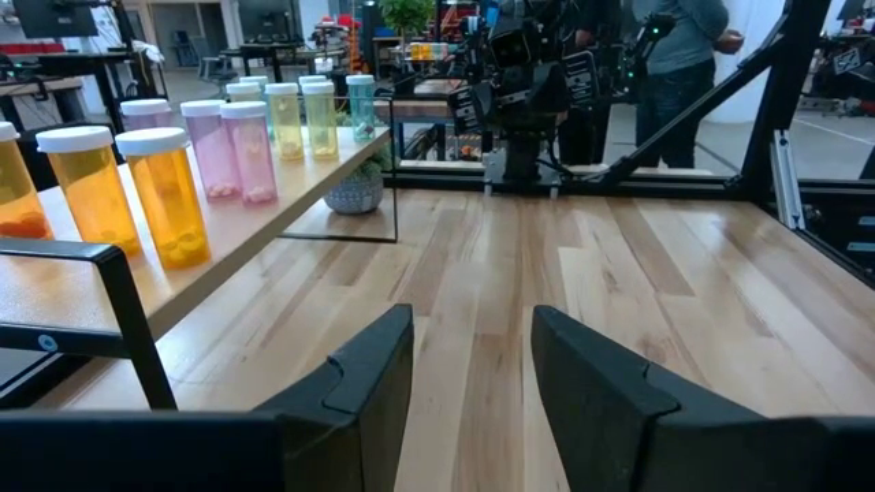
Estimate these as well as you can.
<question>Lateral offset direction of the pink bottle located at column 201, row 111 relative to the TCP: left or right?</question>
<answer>left</answer>
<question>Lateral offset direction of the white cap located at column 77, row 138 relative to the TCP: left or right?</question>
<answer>left</answer>
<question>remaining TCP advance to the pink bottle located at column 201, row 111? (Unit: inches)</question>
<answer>7.2 in</answer>
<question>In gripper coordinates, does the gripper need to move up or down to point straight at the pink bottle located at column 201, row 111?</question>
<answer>up</answer>
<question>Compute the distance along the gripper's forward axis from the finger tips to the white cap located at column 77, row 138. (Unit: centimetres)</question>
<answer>9.5 cm</answer>
